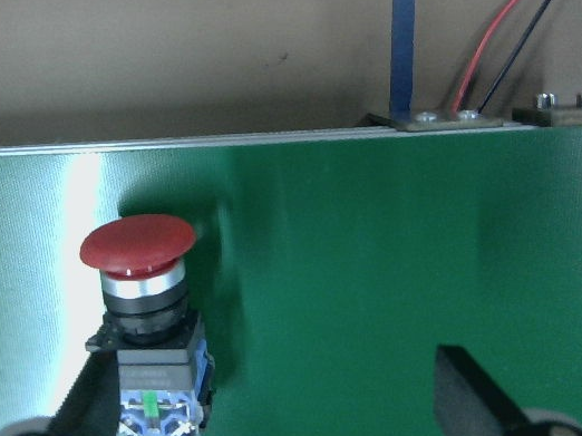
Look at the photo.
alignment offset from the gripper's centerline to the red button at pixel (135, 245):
4.4cm left / 3.3cm up.
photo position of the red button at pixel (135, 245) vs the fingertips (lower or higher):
Higher.
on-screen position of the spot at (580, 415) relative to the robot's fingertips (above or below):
Below.
